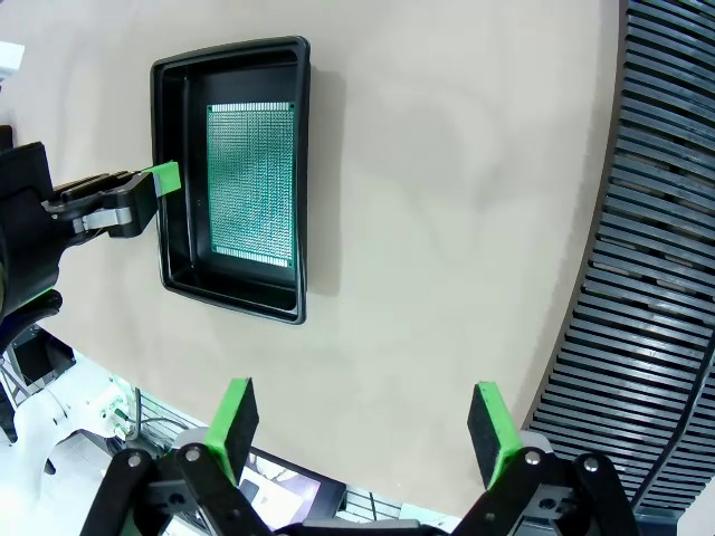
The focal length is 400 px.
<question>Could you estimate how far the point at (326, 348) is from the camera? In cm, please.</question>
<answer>The point at (326, 348) sits about 31.0cm away.</answer>
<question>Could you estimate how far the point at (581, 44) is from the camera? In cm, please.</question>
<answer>The point at (581, 44) sits about 17.0cm away.</answer>
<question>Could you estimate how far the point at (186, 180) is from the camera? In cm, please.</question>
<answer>The point at (186, 180) sits about 29.8cm away.</answer>
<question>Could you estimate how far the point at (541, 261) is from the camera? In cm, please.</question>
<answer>The point at (541, 261) sits about 22.5cm away.</answer>
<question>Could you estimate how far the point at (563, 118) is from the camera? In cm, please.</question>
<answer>The point at (563, 118) sits about 19.1cm away.</answer>
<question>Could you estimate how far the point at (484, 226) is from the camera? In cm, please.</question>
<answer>The point at (484, 226) sits about 23.2cm away.</answer>
